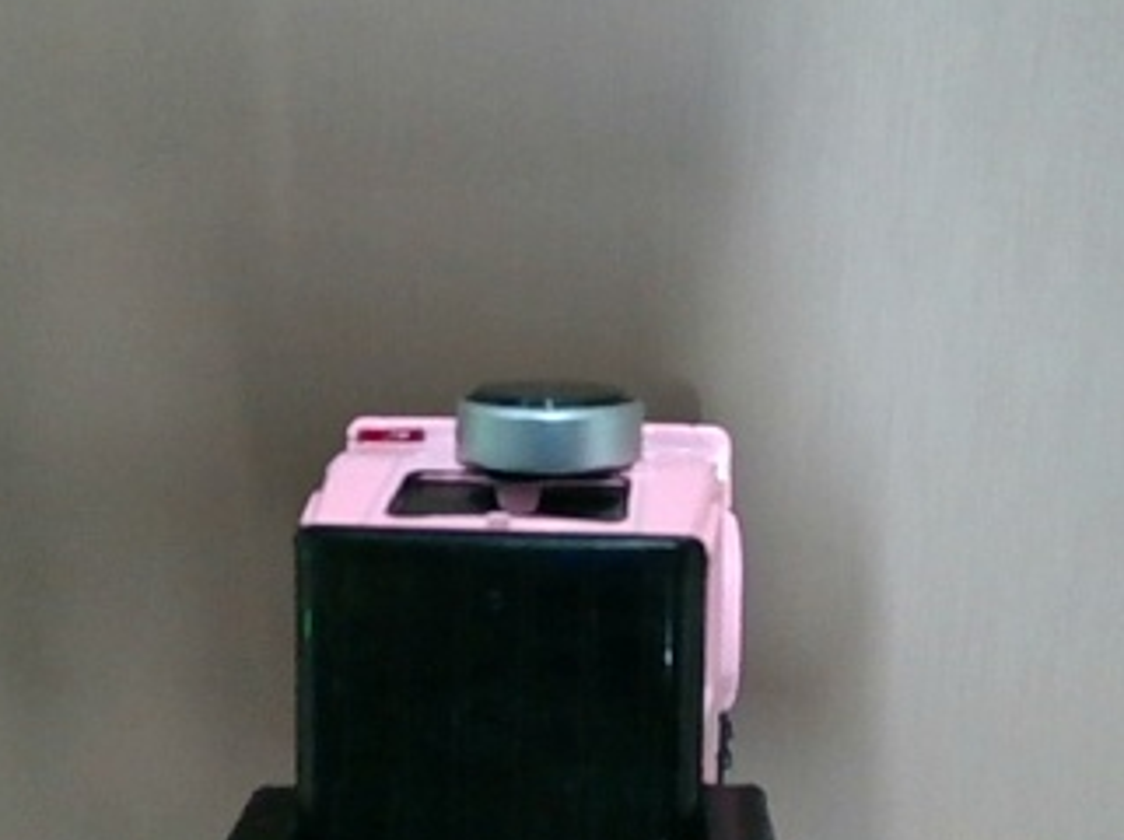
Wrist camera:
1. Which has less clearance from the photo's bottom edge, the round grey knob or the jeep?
The jeep
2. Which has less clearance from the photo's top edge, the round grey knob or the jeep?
The round grey knob
